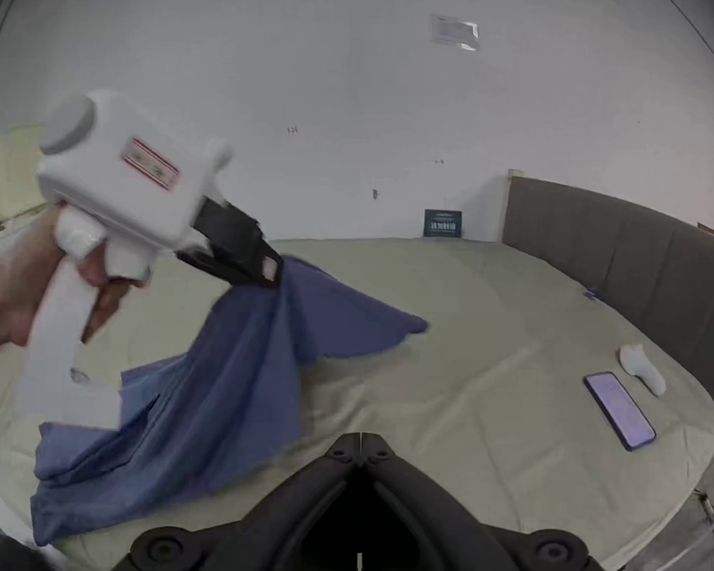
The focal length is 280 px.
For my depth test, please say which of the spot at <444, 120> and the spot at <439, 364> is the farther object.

The spot at <444, 120>.

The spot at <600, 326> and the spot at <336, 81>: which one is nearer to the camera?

The spot at <600, 326>.

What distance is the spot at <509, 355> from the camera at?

Around 429 mm.

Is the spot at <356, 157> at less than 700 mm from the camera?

No.

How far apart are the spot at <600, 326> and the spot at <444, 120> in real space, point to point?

Around 971 mm.

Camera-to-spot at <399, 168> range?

Around 1106 mm.

